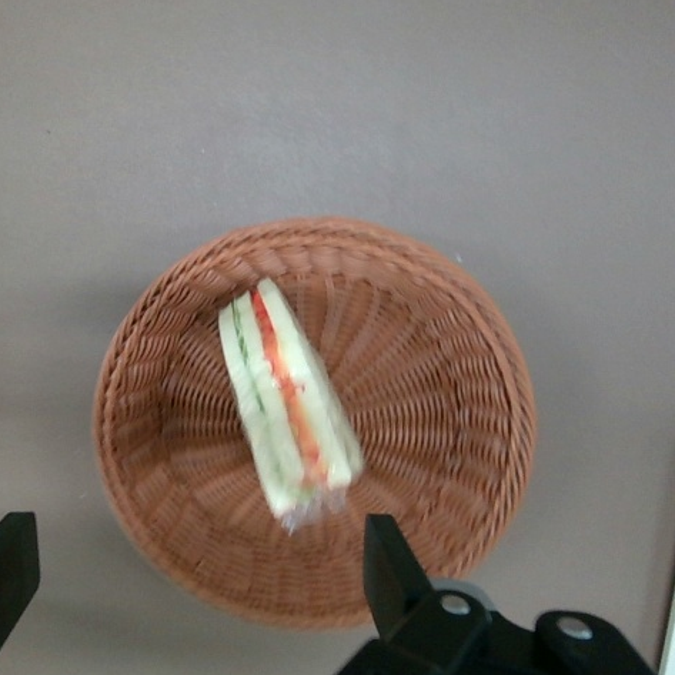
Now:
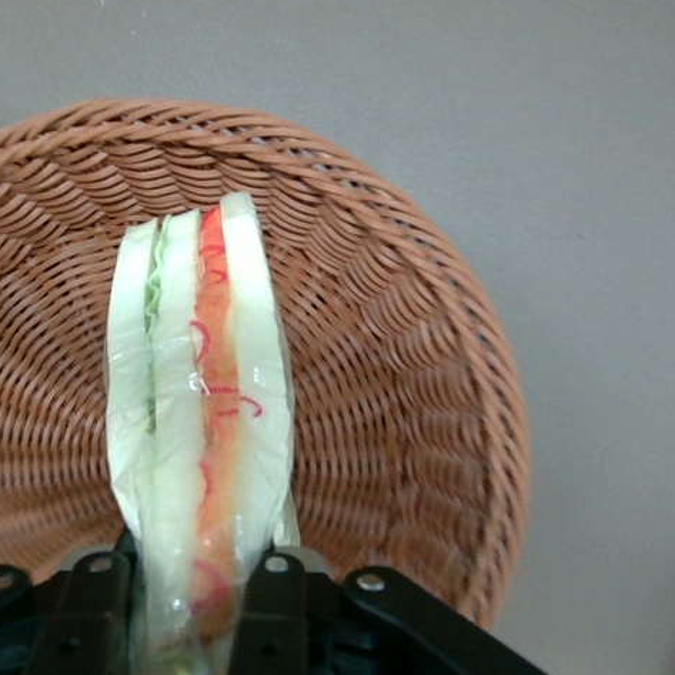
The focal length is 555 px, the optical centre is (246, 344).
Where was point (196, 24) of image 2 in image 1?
[265, 150]
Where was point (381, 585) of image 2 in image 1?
on the gripper
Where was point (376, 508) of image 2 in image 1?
[444, 428]
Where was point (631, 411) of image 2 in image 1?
[603, 330]
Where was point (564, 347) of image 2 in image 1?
[548, 299]
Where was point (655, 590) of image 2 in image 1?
[643, 443]
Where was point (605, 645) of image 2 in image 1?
[616, 485]
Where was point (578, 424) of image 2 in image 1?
[568, 346]
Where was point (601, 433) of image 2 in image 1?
[585, 349]
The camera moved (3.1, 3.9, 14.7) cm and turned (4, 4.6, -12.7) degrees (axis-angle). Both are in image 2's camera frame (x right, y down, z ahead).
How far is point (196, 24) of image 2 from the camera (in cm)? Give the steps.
In image 1: (265, 150)
Lens distortion: small
With the camera's turn undone = (265, 150) rotated by (-4, -4.6, 12.7) degrees = (258, 196)
Disparity in y = 196 − 24 = 172 px
Pixels from centre = 196 − 344 = -148 px
Depth = (focal length × move down − pixels from centre × move ahead) / disparity = (555 × 3.9 − (-148) × 14.7) / 172 = (2164.5 − (-2175.6)) / 172 = 4340.1 / 172 = 25.2 cm
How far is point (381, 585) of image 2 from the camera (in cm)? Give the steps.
In image 1: it moves with the camera, so can't triangulate
Estimated depth ≈ 10.7 cm
